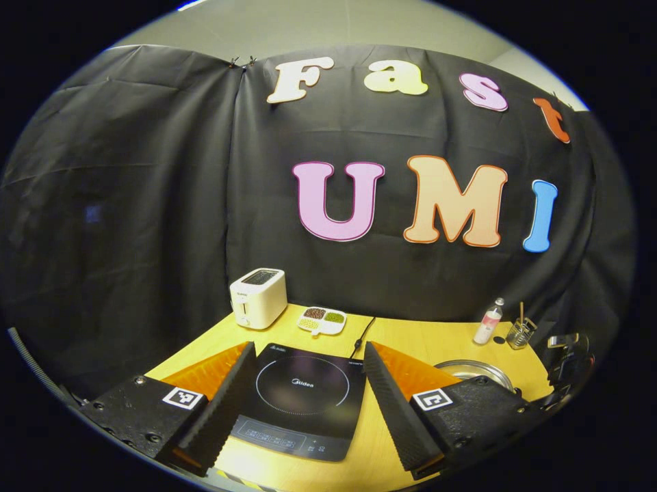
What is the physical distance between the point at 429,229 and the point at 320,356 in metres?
0.510

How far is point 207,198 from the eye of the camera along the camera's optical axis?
0.715m

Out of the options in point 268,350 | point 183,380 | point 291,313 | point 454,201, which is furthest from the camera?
point 291,313

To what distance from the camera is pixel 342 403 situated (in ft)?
1.038

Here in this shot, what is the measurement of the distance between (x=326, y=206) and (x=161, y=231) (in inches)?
22.17

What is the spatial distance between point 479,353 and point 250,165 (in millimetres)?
1107

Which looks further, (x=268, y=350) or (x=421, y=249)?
(x=421, y=249)

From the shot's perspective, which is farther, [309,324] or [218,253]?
[218,253]

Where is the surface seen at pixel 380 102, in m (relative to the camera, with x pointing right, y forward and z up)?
(0.193, 0.590, 0.568)

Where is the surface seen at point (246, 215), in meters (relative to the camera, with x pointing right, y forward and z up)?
(-0.312, 0.779, 0.133)

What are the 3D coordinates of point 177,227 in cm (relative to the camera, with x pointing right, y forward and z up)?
(-51.7, 62.0, 7.3)

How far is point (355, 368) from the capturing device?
0.428 meters

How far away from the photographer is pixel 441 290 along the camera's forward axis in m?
0.667

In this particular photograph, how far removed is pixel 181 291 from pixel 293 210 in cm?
53.0

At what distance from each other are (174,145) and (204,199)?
272 millimetres

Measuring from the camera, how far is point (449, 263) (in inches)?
25.10

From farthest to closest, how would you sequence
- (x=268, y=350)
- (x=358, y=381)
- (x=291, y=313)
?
(x=291, y=313) → (x=268, y=350) → (x=358, y=381)

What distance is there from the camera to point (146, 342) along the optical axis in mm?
467

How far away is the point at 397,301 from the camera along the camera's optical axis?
2.349 ft

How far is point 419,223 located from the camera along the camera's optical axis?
626 mm

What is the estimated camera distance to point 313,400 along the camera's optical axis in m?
0.317

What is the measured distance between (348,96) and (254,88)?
17.92 inches

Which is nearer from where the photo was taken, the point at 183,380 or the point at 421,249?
the point at 183,380
